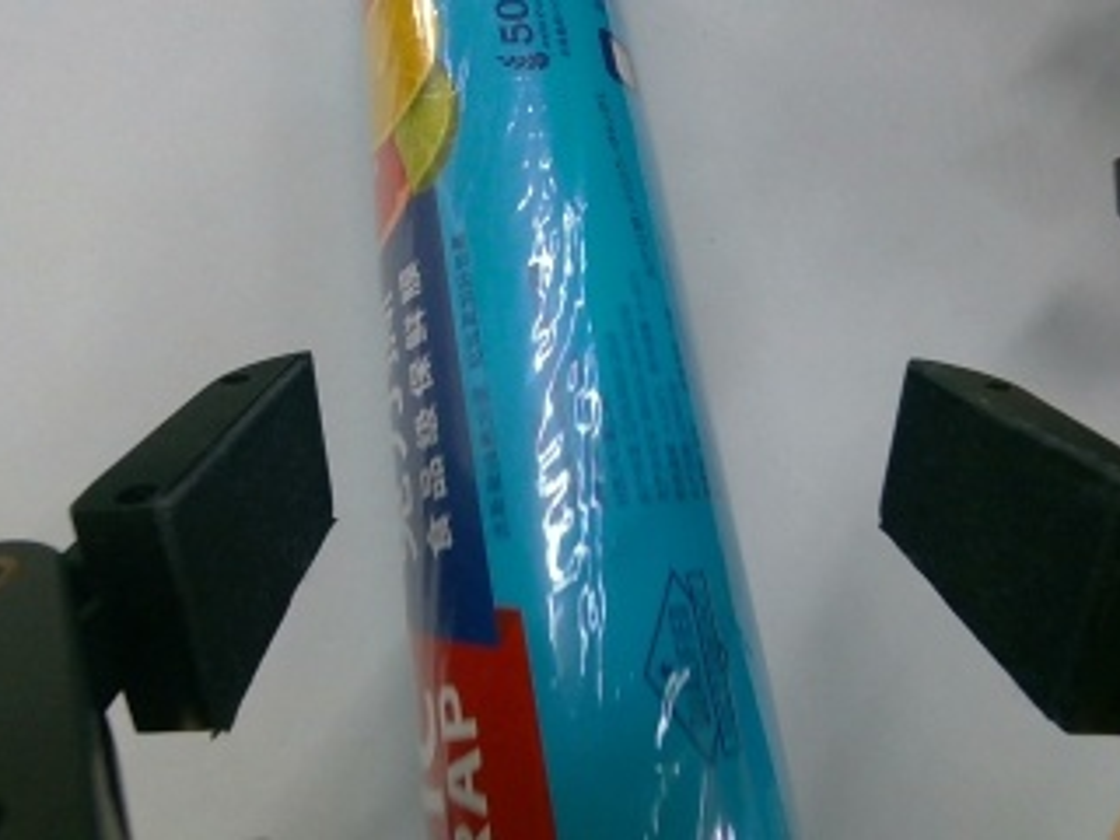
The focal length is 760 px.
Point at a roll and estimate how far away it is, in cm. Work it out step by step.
Pixel: (568, 435)
Opposite edges: (395, 436), (695, 409)
Apparent size = √((695 - 395)² + (436 - 409)²) = 301 px
Real size ≈ 5.0 cm
Distance from the camera = focal length × real size / apparent size = 760 × 5.0 / 301 = 12.6 cm
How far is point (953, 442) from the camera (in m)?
0.092
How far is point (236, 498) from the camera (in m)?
0.081
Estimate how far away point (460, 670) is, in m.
0.112
